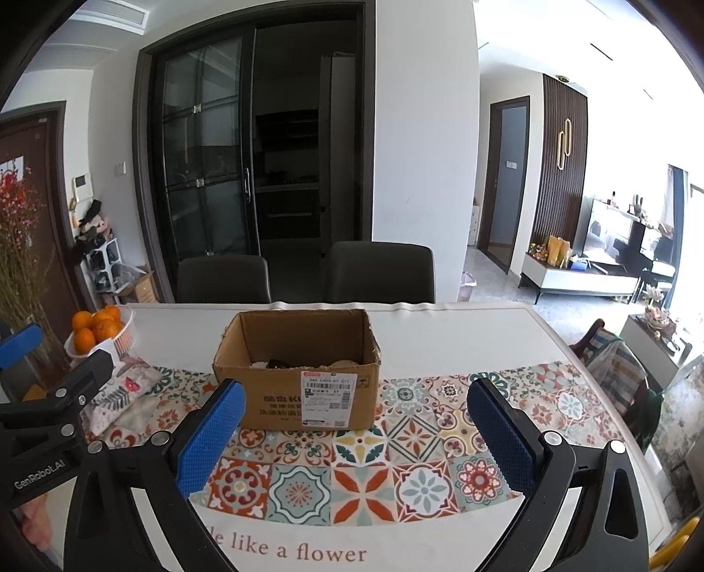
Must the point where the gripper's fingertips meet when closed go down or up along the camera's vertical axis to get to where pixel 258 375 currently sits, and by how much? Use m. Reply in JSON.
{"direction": "down", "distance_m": 0.061}

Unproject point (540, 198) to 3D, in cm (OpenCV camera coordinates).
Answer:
(186.7, -106.0, 212.2)

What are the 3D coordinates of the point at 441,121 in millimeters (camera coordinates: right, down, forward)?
(479, -1012, 1211)

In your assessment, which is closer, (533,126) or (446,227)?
(446,227)

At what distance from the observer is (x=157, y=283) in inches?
64.86

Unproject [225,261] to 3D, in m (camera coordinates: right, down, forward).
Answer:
(-0.429, -0.137, 0.815)

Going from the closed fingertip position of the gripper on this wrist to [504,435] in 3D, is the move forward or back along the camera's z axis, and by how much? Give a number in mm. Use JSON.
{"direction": "back", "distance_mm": 55}

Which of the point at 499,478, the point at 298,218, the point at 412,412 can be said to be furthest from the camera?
the point at 298,218

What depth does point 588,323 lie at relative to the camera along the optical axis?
6.297ft

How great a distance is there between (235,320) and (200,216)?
1515mm

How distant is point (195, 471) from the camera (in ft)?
0.21

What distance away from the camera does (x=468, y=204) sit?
1.47m

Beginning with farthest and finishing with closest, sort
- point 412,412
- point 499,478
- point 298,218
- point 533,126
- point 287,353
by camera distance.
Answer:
point 298,218 > point 533,126 > point 287,353 > point 412,412 > point 499,478

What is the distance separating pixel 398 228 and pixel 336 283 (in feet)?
2.49

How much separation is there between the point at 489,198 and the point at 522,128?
1.17 m

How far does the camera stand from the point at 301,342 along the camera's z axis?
0.50 metres

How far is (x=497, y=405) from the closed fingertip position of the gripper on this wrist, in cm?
6.7

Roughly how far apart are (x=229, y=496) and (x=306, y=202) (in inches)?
134.61

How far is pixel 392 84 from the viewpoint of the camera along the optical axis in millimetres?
1097

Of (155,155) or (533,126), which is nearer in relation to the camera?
(155,155)

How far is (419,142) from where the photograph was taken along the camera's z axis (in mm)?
1280

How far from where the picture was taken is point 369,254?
0.94 m

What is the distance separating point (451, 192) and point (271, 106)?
2812 millimetres

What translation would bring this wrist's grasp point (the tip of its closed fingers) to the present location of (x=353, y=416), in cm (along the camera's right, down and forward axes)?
(-0.4, 14.3, 27.4)

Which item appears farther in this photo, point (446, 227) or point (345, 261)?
point (446, 227)

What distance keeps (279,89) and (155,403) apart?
3700 mm

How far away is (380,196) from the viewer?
1.44 meters
